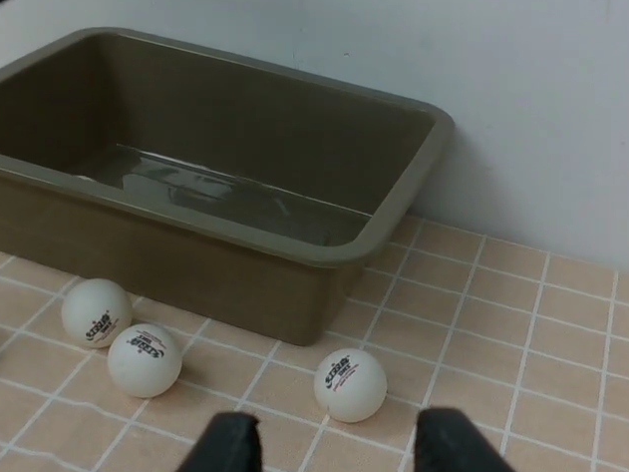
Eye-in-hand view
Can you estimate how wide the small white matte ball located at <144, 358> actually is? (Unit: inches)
approx. 1.5 in
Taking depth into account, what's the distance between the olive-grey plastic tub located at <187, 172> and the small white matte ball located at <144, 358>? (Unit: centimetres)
approx. 26.3 cm
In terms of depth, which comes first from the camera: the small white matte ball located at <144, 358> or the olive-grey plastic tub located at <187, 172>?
the small white matte ball
